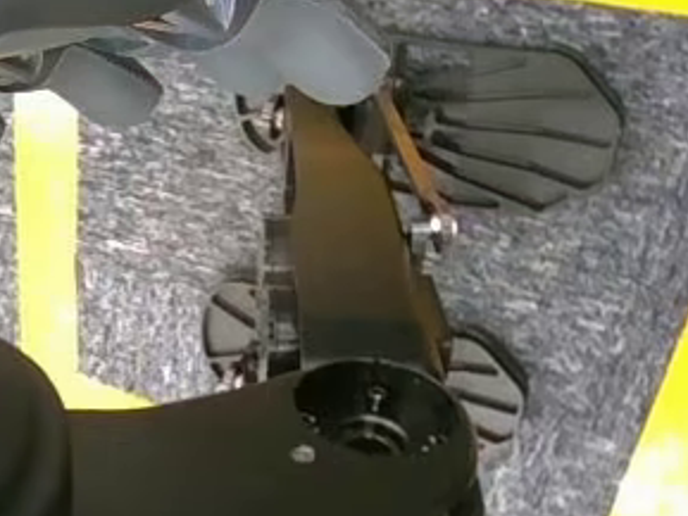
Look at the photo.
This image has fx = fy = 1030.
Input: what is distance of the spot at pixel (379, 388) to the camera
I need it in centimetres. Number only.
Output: 34.1
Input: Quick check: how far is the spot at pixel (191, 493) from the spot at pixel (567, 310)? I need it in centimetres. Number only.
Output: 48.6
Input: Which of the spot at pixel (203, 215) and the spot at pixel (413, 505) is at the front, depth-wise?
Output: spot at pixel (413, 505)
